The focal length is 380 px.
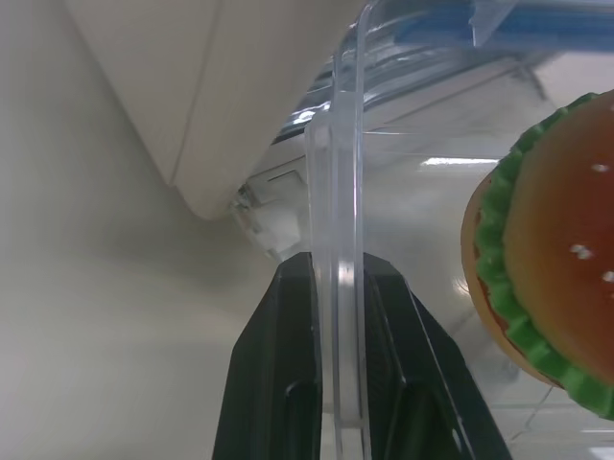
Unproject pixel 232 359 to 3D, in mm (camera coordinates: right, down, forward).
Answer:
(-13, 22, 65)

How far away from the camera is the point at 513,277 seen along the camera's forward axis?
4.06 inches

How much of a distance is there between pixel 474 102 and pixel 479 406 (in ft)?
0.57

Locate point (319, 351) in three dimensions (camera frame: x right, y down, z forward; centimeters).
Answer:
(0.2, 2.0, 6.4)

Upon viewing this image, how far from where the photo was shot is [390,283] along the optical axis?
7.9 cm

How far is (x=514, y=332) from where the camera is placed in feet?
0.34

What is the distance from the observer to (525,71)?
0.20m

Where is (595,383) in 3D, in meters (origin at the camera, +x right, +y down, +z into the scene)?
(0.069, 0.037, 0.089)

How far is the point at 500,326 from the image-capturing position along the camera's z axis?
11.4 centimetres

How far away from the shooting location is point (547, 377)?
4.23 inches

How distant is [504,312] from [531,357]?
0.01 metres

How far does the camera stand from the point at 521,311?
10.3 cm

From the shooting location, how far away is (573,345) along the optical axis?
0.293 feet

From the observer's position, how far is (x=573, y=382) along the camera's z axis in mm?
95
